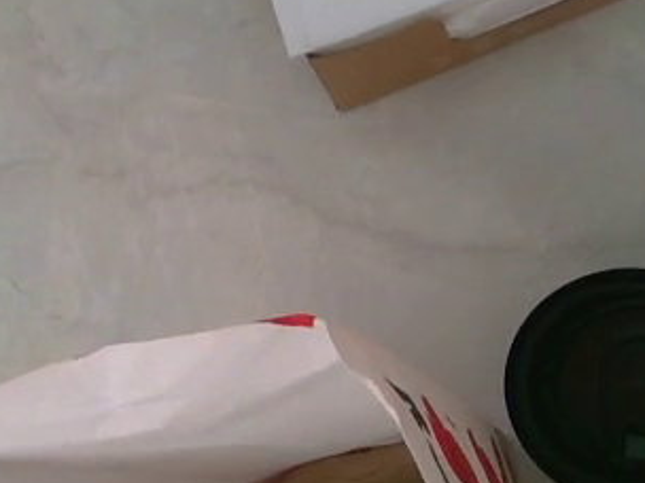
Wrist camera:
> Point (x=143, y=424) or the black lid @ (x=637, y=388): which one is farther away from the camera? Answer in JSON.
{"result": "black lid @ (x=637, y=388)"}
> Is the bag @ (x=136, y=416) farther from the camera than point (x=499, y=359), or is it the other way around? Answer in JSON.
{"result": "point (x=499, y=359)"}
> How far is the bag @ (x=136, y=416) located from the black lid @ (x=637, y=388)? I need it in metres. Answer in JSON.
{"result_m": 0.223}
> Which of these two is further from the camera: point (x=276, y=354), point (x=346, y=454)? Answer in JSON.
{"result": "point (x=346, y=454)"}
> i need the depth for point (x=357, y=323)
I need it in metres. Answer in JSON.
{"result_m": 0.423}
